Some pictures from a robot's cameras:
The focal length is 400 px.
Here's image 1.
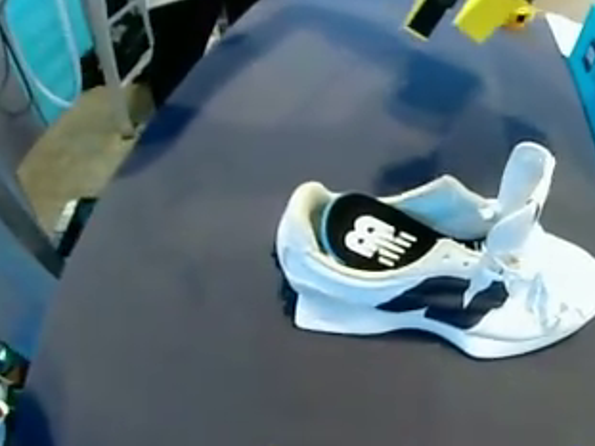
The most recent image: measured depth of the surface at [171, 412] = 12.3 in
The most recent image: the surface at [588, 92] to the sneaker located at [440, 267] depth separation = 9.7 in
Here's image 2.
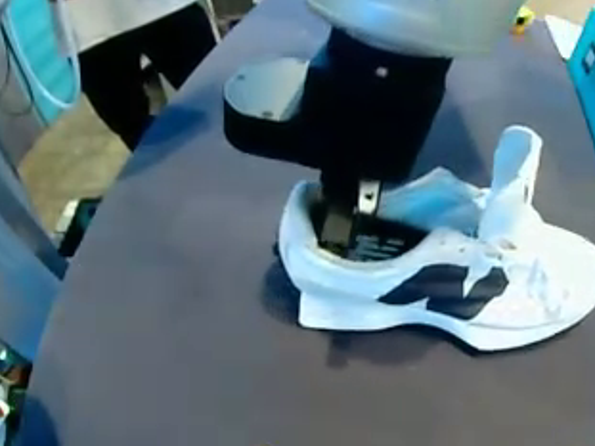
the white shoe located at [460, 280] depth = 10.8 in
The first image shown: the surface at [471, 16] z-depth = 8.5 in
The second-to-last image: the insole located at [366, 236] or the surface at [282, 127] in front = the insole located at [366, 236]
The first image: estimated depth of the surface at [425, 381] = 11.7 in
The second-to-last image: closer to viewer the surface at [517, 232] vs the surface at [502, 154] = the surface at [517, 232]
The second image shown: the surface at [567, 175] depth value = 17.0 in
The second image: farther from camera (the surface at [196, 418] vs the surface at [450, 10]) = the surface at [196, 418]
